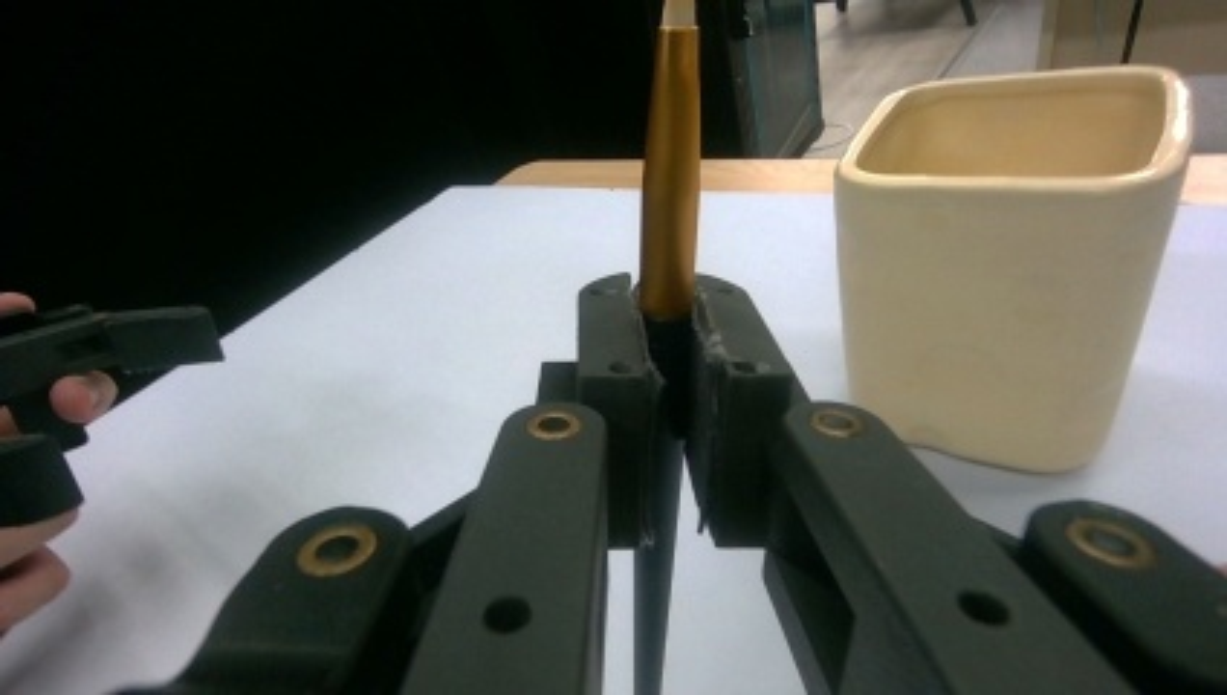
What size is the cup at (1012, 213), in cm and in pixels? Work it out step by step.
Real size ≈ 13.1 cm
Opposite edges: (1012, 76), (1012, 467)
Apparent size = 467 − 76 = 391 px
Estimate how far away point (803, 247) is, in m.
0.37
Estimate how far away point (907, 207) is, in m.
0.17
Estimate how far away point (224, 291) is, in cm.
104.6
